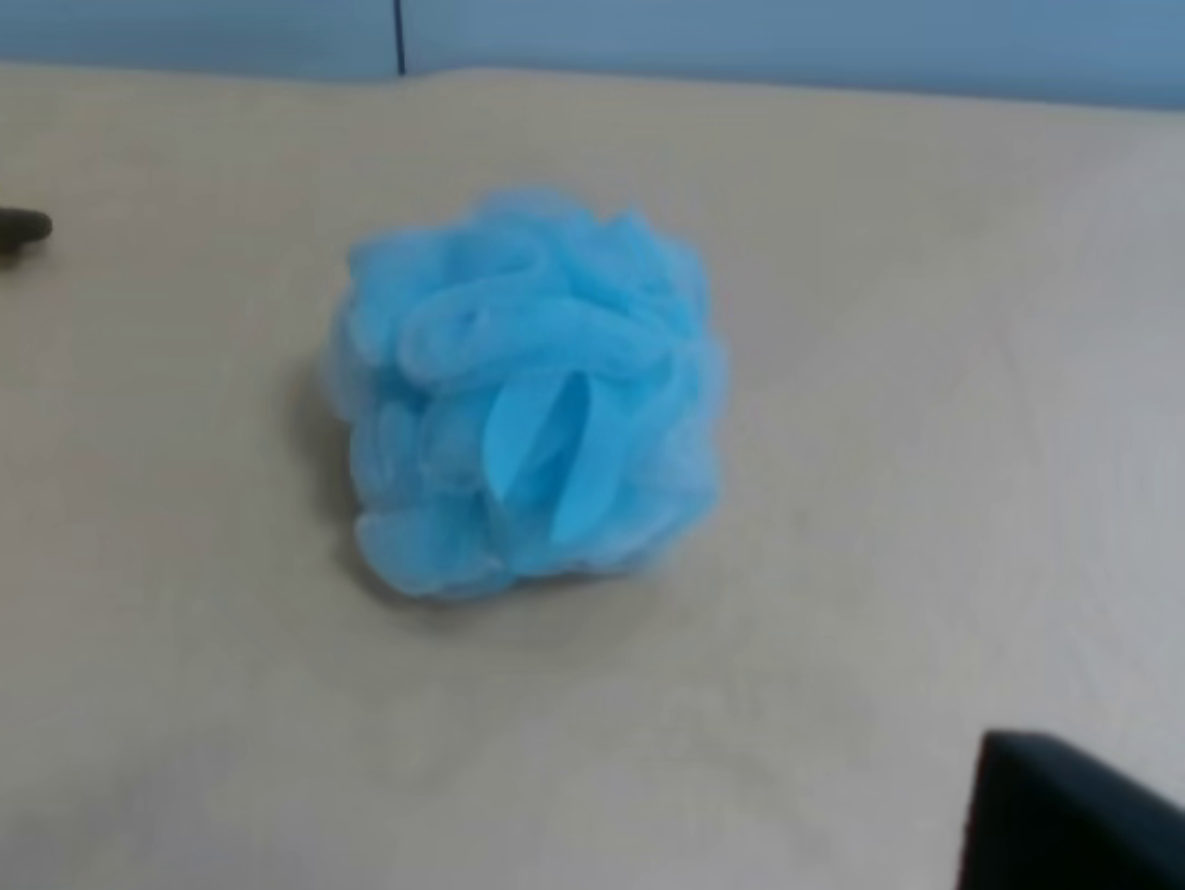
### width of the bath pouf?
12.5 cm.

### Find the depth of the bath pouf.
39.9 cm.

